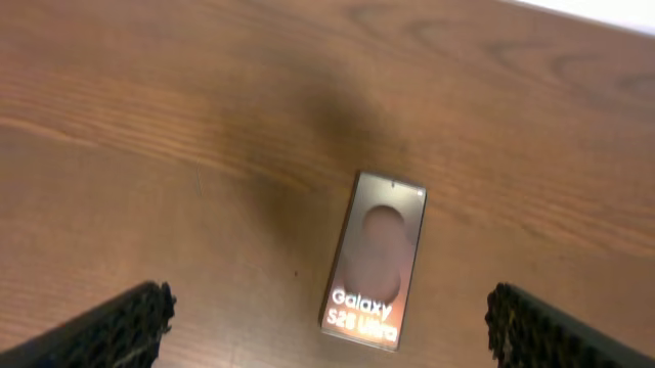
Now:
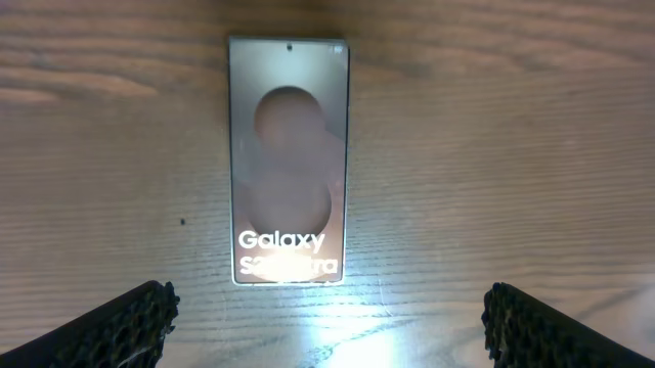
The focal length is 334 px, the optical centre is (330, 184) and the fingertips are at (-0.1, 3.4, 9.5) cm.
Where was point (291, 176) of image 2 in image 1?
[377, 261]
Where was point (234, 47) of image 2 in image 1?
[362, 177]
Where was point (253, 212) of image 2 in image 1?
[347, 278]
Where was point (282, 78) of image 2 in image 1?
[385, 200]
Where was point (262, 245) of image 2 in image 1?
[347, 304]
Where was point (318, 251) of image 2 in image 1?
[385, 320]
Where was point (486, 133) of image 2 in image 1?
[504, 268]
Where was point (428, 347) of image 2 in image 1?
out of view
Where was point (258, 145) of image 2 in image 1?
[361, 236]
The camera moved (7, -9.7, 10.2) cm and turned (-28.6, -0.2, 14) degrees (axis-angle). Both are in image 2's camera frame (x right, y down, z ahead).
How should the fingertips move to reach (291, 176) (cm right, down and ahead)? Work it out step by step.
In image 1: (377, 261)
Lens distortion: small
Corrected for the turn = (377, 261) rotated by (28.6, 0.2, -14) degrees = (376, 78)
Shift in y = 78 − 176 = -98 px
Pixels from centre = 78 − 184 = -106 px
Depth = (focal length × move down − pixels from centre × move ahead) / shift = (334 × (-9.7) − (-106) × 10.2) / (-98) = (-3239.8 − (-1081.2)) / (-98) = -2158.6 / (-98) = 22.0 cm
Right of the camera = (x − centre x) × depth / focal length = (291 − 330) × 22.0 / 334 = -2.6 cm
Down from the camera = (y − centre y) × depth / focal length = (176 − 184) × 22.0 / 334 = -0.5 cm
From the fingertips = (right, down, depth) − fingertips = (-2.6, -0.5, 22.0) − (-0.1, 3.4, 9.5) = (-2.5, -3.9, 12.5) cm
If I closed now, would that point be between the fingertips? no
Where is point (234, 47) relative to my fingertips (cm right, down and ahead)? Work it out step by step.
In image 1: (362, 177)
Lens distortion: small
Corrected for the turn = (362, 177) rotated by (28.6, 0.2, -14) degrees = (342, -15)
Shift in x = 342 − 234 = 108 px
Pixels from centre = 342 − 330 = 12 px
Depth = (focal length × move right − pixels from centre × move ahead) / shift = (334 × 7 − 12 × 10.2) / 108 = (2338 − 122.4) / 108 = 2215.6 / 108 = 20.5 cm
Right of the camera = (x − centre x) × depth / focal length = (234 − 330) × 20.5 / 334 = -5.9 cm
Down from the camera = (y − centre y) × depth / focal length = (47 − 184) × 20.5 / 334 = -8.4 cm
From the fingertips = (right, down, depth) − fingertips = (-5.9, -8.4, 20.5) − (-0.1, 3.4, 9.5) = (-5.8, -11.8, 11.0) cm
If I closed now, would that point be between the fingertips? no
